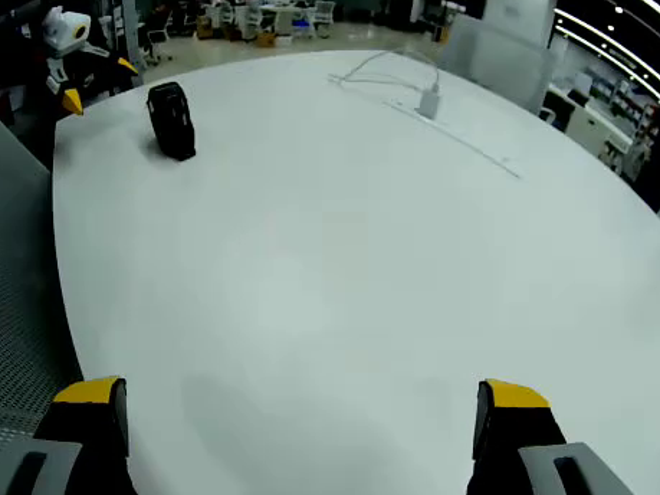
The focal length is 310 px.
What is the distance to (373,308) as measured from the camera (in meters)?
0.22

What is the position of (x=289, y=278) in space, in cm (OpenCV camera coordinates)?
(-3.1, 2.4, 23.4)

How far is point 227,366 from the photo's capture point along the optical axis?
181 millimetres

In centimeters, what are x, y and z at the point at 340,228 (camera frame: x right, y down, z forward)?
(0.9, -1.7, 27.6)

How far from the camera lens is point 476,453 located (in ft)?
0.25

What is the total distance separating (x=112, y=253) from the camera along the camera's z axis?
223 millimetres

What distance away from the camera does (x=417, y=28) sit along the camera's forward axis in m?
4.43

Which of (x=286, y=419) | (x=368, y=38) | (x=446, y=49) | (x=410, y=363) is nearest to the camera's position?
(x=286, y=419)

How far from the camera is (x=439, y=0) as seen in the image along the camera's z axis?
3899mm

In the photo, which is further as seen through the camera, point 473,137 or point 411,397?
point 473,137

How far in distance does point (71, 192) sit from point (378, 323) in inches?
14.78

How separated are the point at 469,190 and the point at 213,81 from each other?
0.50 metres

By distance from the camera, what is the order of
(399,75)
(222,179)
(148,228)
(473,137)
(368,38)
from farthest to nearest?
(368,38) > (399,75) > (473,137) > (222,179) > (148,228)

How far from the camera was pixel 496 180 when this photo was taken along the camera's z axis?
373mm

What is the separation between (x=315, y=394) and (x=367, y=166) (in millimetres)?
260

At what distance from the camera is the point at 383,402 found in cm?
17.8

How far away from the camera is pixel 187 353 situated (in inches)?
7.15

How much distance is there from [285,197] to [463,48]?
1.11 m

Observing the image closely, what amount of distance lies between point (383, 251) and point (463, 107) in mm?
477

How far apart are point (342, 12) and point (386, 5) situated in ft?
2.73

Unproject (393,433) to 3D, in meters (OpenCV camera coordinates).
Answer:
(0.042, 0.117, 0.164)

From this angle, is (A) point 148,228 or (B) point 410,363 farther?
(A) point 148,228
